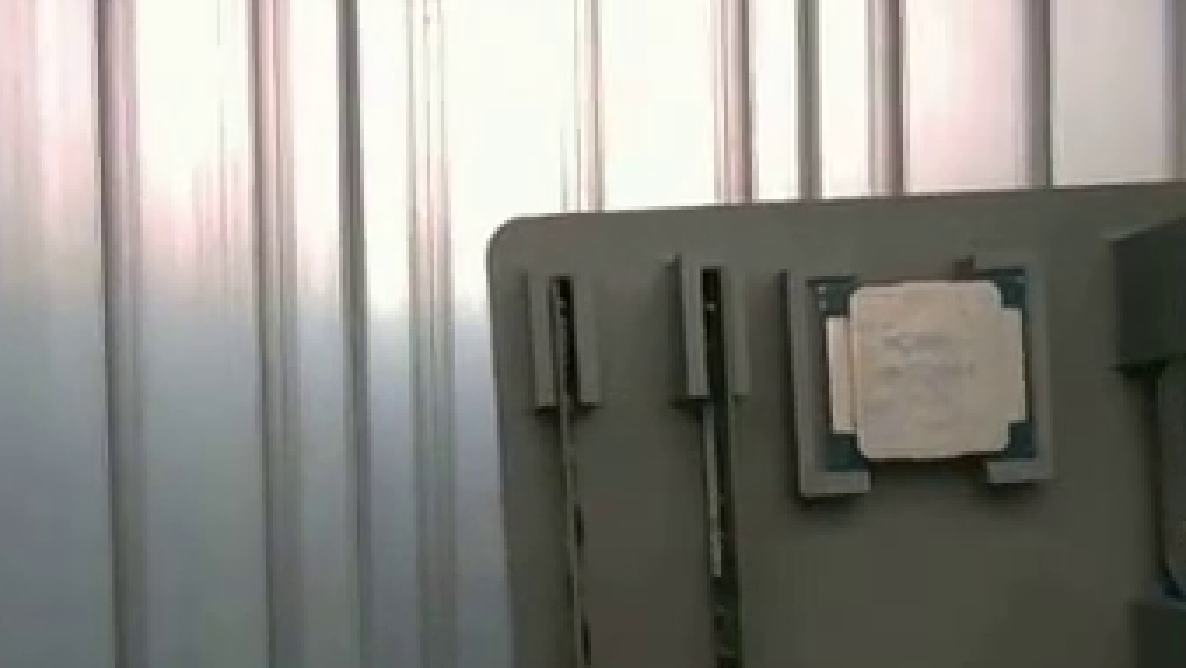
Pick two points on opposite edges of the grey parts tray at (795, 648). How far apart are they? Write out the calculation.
Physical size: about 16.3 cm
Edges: (516, 637), (1144, 598)
Apparent size = sqrt((1144 - 516)^2 + (637 - 598)^2) = 629 px
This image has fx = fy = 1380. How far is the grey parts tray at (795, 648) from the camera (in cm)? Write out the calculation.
Depth = focal length * physical size / apparent size = 1380 * 16.3 / 629 = 35.8 cm
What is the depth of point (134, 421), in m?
0.355
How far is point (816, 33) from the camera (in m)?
0.359
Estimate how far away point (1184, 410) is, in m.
0.336
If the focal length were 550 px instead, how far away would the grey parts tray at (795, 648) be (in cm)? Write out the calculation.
Depth = focal length * physical size / apparent size = 550 * 16.3 / 629 = 14.3 cm
